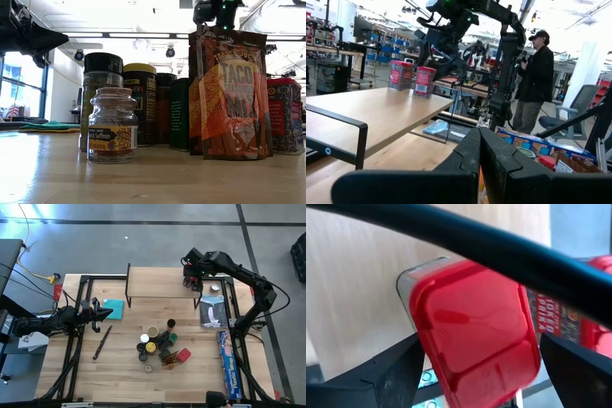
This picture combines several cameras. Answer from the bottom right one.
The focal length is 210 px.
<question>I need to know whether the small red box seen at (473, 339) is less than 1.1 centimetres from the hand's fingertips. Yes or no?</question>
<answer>No</answer>
